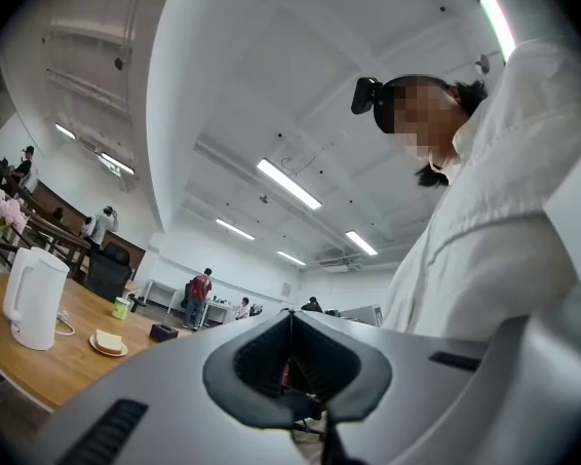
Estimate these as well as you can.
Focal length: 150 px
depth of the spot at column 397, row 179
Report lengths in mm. 2579
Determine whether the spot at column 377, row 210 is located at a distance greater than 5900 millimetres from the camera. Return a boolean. false
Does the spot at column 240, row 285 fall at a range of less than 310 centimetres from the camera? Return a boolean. false
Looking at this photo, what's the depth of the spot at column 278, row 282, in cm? 607.6
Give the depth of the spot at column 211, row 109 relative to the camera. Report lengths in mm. 2076
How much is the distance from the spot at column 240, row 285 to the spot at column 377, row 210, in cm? 488.2
